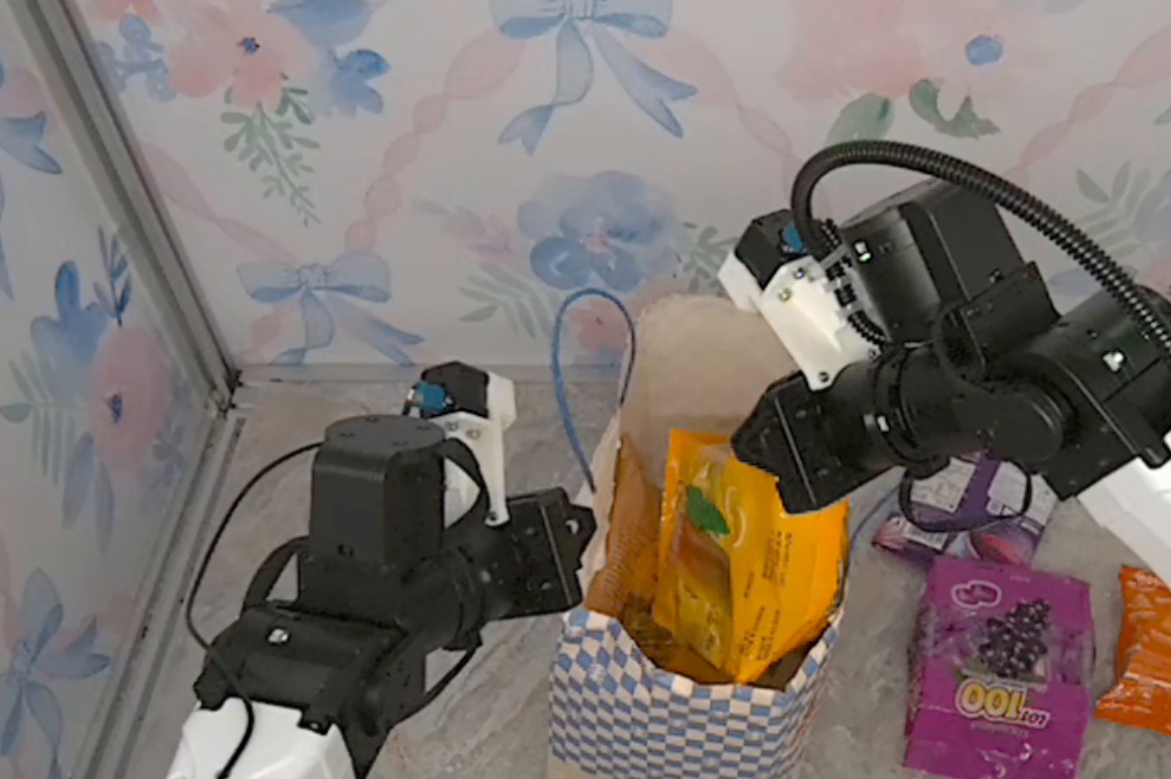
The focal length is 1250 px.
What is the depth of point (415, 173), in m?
1.097
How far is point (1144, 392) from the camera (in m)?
0.503
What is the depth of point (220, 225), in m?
1.129
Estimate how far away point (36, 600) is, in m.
0.962
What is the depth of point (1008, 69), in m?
1.022
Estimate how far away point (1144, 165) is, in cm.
109.9
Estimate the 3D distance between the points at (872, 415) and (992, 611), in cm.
41.6
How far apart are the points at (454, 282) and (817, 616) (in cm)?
62.1
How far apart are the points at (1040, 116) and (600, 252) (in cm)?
40.8
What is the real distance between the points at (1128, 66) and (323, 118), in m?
0.668
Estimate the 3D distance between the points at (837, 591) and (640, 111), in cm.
51.5
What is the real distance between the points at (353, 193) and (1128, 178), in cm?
68.3
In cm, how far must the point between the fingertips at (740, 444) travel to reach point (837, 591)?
10.4
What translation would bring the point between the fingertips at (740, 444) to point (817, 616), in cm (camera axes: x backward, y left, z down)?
-0.1, -4.5, 10.1
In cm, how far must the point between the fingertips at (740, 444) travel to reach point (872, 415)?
13.9
